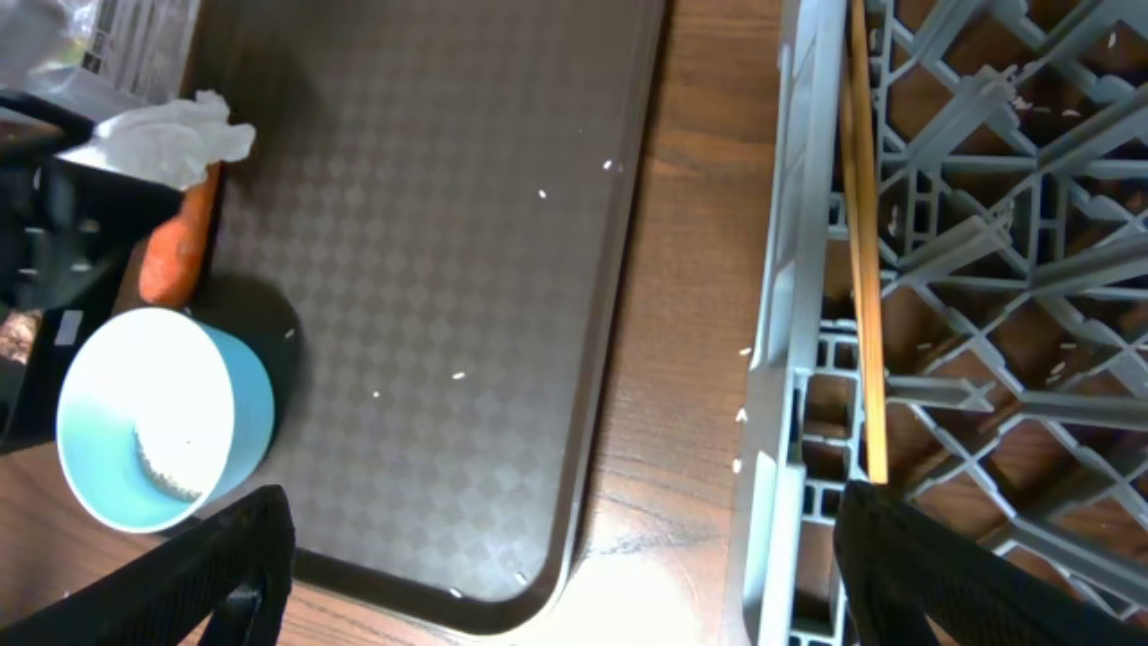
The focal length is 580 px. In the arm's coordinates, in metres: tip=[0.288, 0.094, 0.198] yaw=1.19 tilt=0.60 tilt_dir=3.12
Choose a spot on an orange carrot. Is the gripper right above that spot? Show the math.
Orange carrot: at (176, 244)
Going straight down, the gripper lands at: (665, 441)
Error right in the picture ≈ -0.289 m
Error up in the picture ≈ 0.111 m
Picture right, in the arm's axes = (cos(yaw), sin(yaw)) = (cos(1.19), sin(1.19)) = (0.372, 0.928)
Picture up, in the arm's axes = (-sin(yaw), cos(yaw)) = (-0.928, 0.372)
Move = error right × picture right + error up × picture up = -0.289 × (0.372, 0.928) + 0.111 × (-0.928, 0.372) = (-0.211, -0.227) m
Goal = tip + move = (0.288, 0.094) + (-0.211, -0.227) = (0.077, -0.133) m
Distance to move = √((-0.211)² + (-0.227)²) = 0.310 m
Lined up (within 0.02 m)? 0.310 ≥ 0.02, so no
